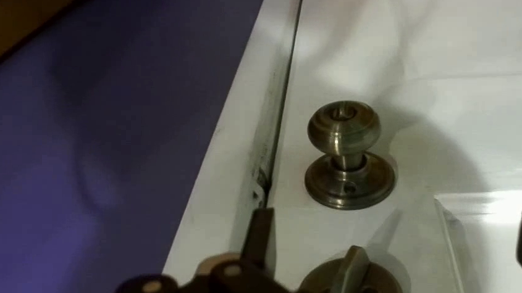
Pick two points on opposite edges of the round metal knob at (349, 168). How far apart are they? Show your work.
True size ~ 7.7 cm
Edges: (349, 101), (349, 209)
Apparent size = 209 - 101 = 108 px
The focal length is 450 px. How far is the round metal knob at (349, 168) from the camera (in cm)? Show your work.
Distance = focal length * true size / apparent size = 450 * 7.7 / 108 = 32.1 cm
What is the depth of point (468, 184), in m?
0.336
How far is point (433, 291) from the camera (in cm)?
26.5
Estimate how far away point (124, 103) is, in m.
0.469
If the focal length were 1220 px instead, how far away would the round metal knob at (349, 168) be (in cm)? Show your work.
Distance = focal length * true size / apparent size = 1220 * 7.7 / 108 = 87.0 cm
